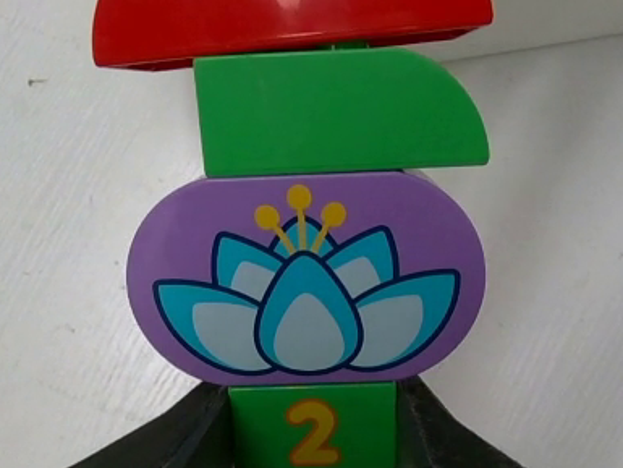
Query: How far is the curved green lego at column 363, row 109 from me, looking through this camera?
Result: It's about 0.102 m away.
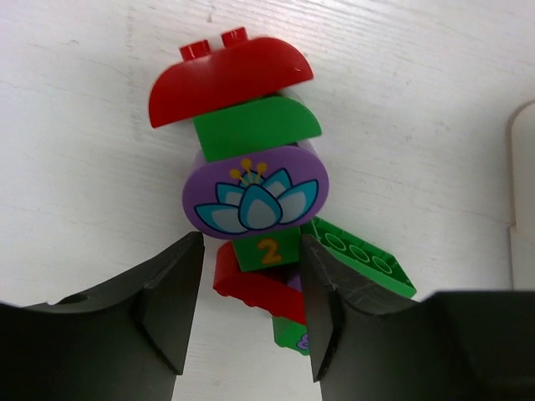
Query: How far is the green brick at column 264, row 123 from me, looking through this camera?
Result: It's about 0.126 m away.
